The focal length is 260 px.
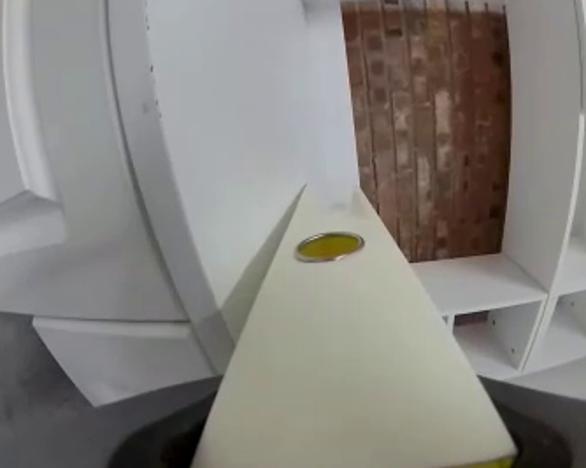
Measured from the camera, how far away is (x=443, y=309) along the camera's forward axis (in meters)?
0.506

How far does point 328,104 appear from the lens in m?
0.592

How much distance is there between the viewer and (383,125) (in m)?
0.660

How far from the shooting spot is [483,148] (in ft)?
2.030

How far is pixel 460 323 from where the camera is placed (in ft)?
2.519

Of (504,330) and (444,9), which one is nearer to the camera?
(444,9)

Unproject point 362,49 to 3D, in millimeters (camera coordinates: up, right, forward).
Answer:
(484, 164, 597)

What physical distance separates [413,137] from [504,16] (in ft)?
1.487

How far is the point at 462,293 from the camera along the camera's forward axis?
53.7 cm

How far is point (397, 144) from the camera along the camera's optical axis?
672 mm

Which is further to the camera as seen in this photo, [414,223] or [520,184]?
[414,223]

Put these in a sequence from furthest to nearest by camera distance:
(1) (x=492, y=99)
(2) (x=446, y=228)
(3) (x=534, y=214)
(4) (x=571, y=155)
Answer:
(2) (x=446, y=228) > (1) (x=492, y=99) > (3) (x=534, y=214) > (4) (x=571, y=155)

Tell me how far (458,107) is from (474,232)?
0.388 m

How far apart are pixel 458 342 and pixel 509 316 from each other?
0.189 m

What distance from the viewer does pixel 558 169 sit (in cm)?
37.8

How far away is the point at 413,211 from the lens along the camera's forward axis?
73.3cm

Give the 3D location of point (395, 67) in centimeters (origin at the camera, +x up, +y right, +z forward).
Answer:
(44.2, 25.3, 59.6)

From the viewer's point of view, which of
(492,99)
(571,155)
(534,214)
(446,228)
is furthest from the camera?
(446,228)

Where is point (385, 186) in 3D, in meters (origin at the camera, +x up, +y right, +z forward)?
(0.138, 0.260, 0.723)

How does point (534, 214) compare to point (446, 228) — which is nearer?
point (534, 214)

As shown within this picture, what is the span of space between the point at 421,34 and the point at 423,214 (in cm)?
51.2

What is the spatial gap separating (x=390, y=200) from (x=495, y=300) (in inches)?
15.58

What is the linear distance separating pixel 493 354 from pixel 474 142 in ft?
2.116
